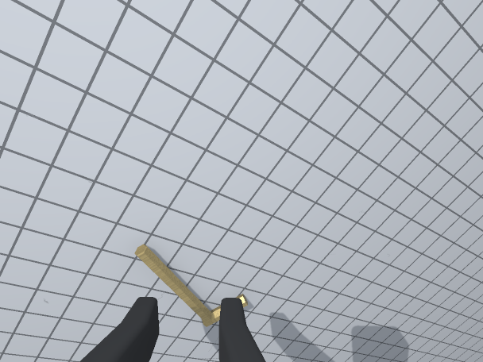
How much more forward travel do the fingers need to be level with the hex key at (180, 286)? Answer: The approach depth from the fingertips to the hex key at (180, 286) is about 3.5 cm.
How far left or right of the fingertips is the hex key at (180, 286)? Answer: The horizontal offset in the image from the tool tip to the hex key at (180, 286) is 1.1 cm to the left.
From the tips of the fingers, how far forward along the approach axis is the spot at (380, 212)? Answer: Ignoring sideways offset, the spot at (380, 212) is ahead of the fingertips along the tool axis by 6.1 cm.
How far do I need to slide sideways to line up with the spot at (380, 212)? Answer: The left-right offset of the spot at (380, 212) with respect to the end effector is 10.8 cm to the right.
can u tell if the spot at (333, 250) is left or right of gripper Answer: Compared with the jaws, the spot at (333, 250) is off to the right.
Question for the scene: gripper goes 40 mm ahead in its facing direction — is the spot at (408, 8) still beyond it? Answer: No
